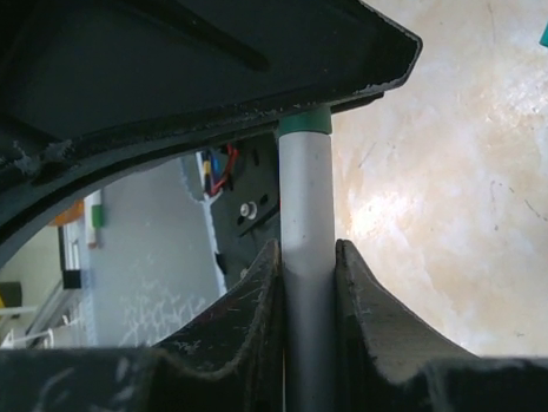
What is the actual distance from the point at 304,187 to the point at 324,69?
2.7 centimetres

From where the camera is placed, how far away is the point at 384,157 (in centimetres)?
29.1

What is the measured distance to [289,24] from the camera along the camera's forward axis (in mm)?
108

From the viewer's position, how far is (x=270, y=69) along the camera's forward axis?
10.7cm

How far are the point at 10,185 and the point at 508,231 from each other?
0.668 feet

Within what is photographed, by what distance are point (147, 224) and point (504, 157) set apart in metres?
0.42

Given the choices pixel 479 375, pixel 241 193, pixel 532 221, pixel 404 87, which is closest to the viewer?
pixel 479 375

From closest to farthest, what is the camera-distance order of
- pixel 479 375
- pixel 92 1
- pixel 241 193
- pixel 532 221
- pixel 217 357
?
pixel 479 375
pixel 217 357
pixel 92 1
pixel 532 221
pixel 241 193

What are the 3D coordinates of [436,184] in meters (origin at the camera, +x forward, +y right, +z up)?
(0.259, 0.085, 0.011)

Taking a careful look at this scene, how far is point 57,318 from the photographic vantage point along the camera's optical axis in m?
0.84

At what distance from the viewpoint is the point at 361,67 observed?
0.11 meters

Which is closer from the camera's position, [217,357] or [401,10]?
[217,357]

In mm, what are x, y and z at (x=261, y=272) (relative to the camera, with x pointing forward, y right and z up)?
(115, -3, -15)

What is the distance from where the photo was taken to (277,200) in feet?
1.18

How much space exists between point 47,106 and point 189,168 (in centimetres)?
39.7

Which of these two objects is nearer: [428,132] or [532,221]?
[532,221]

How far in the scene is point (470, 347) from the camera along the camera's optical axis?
0.789 ft

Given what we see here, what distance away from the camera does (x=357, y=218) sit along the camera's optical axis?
0.31 meters

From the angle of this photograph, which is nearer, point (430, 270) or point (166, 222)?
point (430, 270)

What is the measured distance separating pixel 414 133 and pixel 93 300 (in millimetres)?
573

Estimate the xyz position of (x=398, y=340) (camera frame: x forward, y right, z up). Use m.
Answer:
(0.078, 0.019, -0.021)

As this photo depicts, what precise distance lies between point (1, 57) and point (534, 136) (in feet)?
0.66

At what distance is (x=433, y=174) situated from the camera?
261 millimetres
